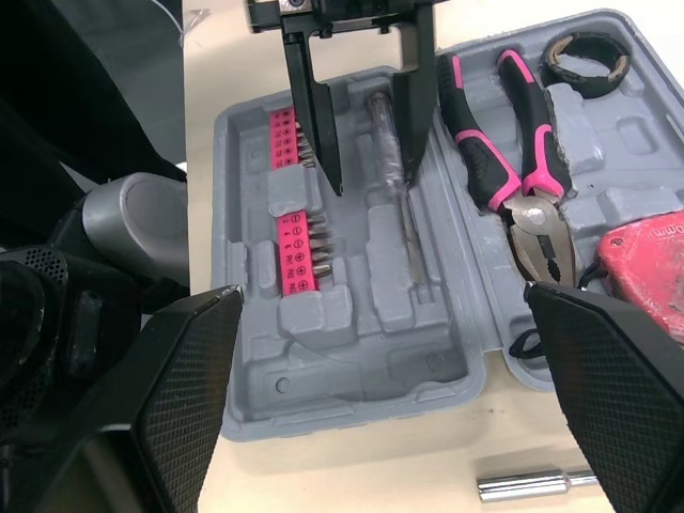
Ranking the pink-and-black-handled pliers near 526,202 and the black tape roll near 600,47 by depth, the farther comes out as the black tape roll.
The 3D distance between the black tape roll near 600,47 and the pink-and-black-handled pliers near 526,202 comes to 117 mm.
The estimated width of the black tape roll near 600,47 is 42 mm.
